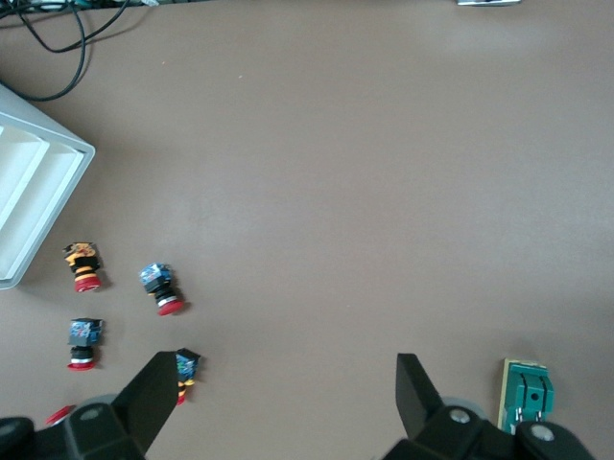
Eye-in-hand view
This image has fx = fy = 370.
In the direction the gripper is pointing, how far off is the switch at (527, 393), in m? Approximately 0.263 m
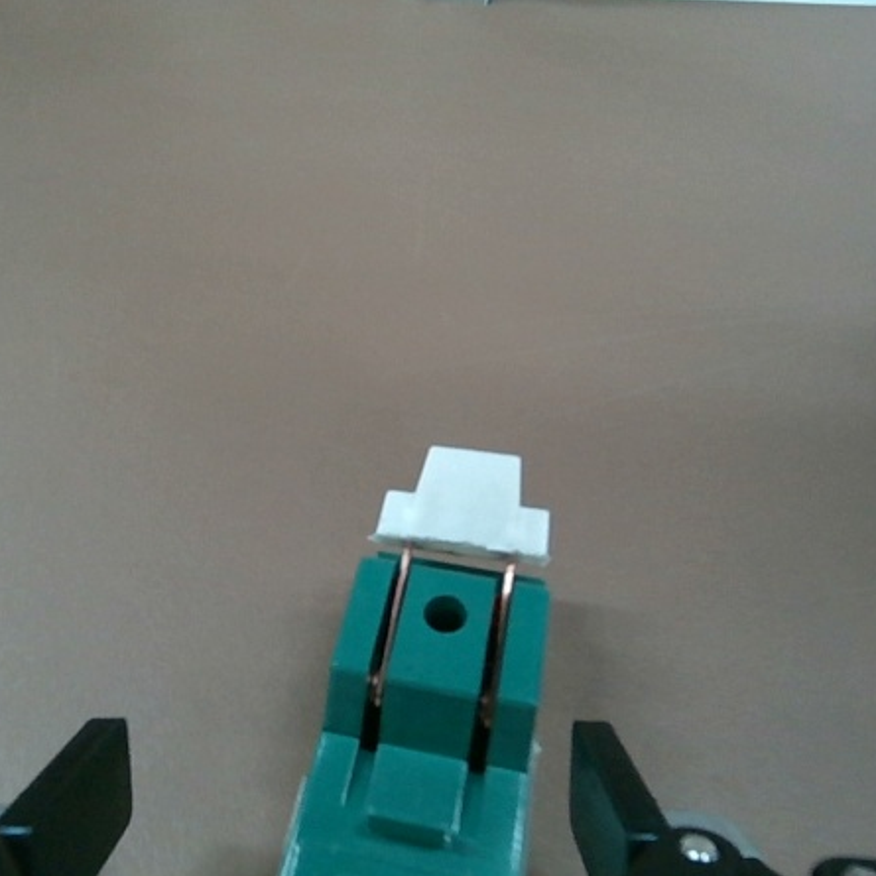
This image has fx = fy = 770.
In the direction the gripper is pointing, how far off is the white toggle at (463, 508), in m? Approximately 0.009 m
